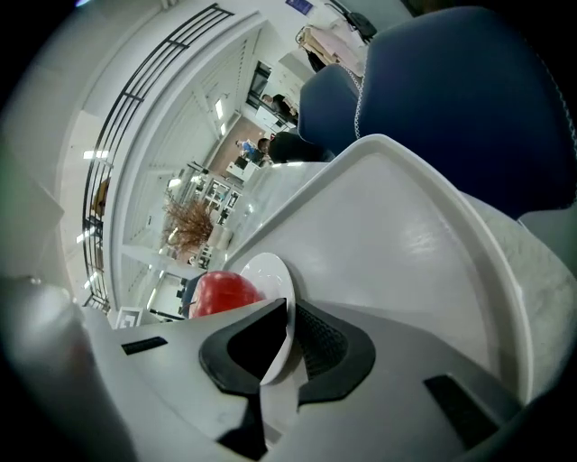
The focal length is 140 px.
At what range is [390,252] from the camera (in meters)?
0.07

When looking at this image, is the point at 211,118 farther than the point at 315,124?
Yes

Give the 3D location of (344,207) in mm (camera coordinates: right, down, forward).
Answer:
(51, -25, 120)

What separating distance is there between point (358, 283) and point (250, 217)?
0.39 metres

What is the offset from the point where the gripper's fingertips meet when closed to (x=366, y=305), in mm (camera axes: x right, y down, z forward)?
(55, -9, -33)

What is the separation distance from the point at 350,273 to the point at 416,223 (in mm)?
56

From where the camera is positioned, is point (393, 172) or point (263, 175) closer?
point (393, 172)

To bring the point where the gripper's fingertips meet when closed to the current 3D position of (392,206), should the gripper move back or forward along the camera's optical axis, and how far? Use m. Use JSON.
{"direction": "back", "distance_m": 0.023}

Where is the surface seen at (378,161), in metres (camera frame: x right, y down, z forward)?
(0.080, -0.067, 0.103)

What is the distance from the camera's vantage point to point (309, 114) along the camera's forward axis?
0.47 m

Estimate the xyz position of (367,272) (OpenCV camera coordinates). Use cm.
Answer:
(5.2, 2.6, 8.4)

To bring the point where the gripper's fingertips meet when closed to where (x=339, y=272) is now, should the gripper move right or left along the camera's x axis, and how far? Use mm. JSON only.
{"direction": "right", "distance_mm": 45}

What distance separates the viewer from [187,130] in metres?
2.53

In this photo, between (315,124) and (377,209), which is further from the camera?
(315,124)

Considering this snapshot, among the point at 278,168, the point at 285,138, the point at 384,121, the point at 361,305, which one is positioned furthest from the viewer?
the point at 285,138

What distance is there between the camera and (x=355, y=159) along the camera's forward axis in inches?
4.76

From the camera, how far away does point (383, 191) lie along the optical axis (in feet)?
0.30

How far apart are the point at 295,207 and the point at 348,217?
8.0 cm

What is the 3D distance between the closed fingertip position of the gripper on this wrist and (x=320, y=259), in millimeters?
48

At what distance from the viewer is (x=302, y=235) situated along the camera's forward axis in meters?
0.15

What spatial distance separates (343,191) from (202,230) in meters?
0.50

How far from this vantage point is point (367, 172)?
111mm

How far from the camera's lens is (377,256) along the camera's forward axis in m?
0.08

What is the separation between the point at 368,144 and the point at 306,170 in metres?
0.15

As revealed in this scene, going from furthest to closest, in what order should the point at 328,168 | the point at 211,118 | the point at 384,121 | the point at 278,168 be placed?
the point at 211,118, the point at 278,168, the point at 384,121, the point at 328,168

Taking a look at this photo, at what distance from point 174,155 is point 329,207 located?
4.50 metres

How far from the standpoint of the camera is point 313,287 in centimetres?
11.5
